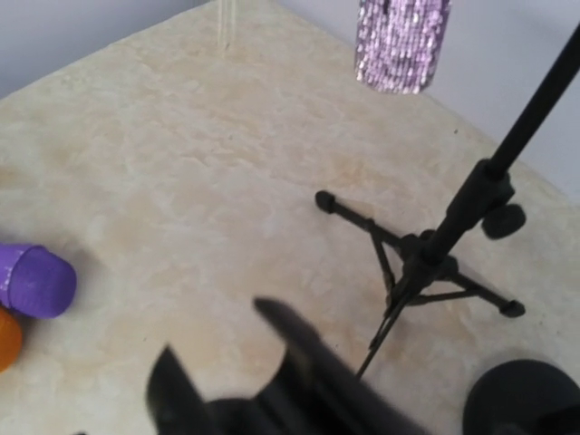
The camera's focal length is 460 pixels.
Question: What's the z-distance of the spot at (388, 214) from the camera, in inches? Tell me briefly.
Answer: The distance from the camera to the spot at (388, 214) is 15.5 in.

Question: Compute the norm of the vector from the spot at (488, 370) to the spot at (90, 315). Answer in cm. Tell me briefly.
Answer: The spot at (488, 370) and the spot at (90, 315) are 29.4 cm apart.

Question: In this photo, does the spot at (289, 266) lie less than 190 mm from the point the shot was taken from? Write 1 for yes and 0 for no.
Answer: 0

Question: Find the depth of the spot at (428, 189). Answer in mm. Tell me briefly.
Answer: The z-distance from the camera to the spot at (428, 189) is 417 mm.

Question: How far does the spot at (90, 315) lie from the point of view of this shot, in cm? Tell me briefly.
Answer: From the lens, the spot at (90, 315) is about 30.7 cm away.

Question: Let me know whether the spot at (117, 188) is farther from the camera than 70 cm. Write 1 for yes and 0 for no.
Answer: 0

